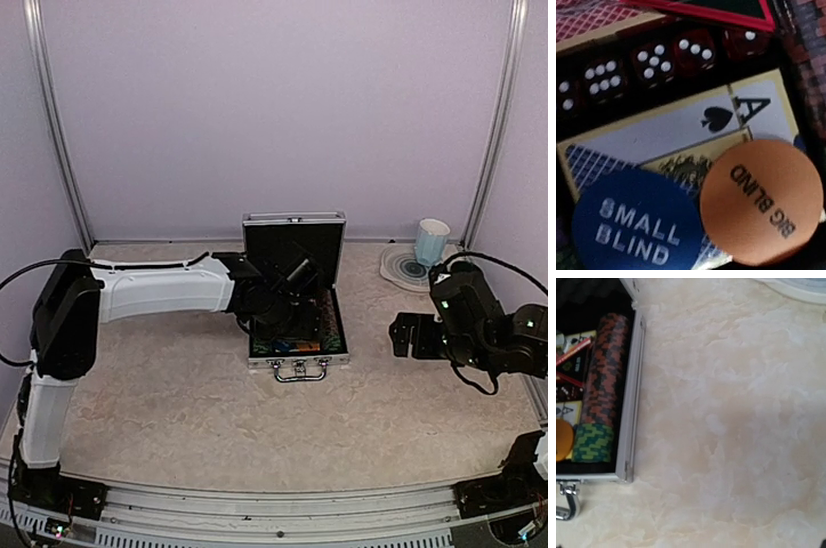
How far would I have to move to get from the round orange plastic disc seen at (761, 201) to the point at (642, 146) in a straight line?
0.048 m
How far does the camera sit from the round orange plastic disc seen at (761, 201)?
0.136 m
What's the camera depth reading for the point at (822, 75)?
0.129 m
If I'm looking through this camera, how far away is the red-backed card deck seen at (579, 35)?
0.134 m
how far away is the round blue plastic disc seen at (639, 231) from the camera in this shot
0.132 m
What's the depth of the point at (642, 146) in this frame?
0.136 m
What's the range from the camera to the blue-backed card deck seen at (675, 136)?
0.137 m
